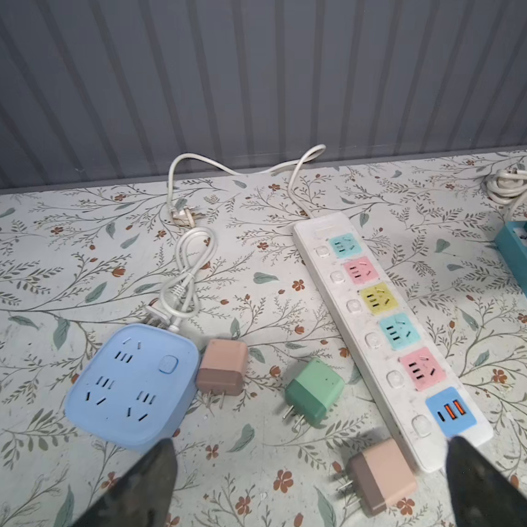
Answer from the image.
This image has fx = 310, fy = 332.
A curtain drawn sideways across the camera's view hides the white power strip sooner than the green plug. Was it drawn from the right or left? Return JSON. Answer: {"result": "right"}
One person says the white power strip is left of the green plug in the camera view; another says right. Which word did the correct person use: right or left? Return JSON. Answer: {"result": "right"}
